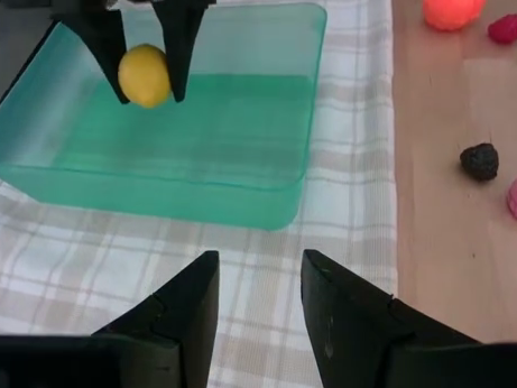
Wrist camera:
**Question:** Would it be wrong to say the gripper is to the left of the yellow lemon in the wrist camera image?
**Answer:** yes

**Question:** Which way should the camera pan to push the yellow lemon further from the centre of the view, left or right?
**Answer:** right

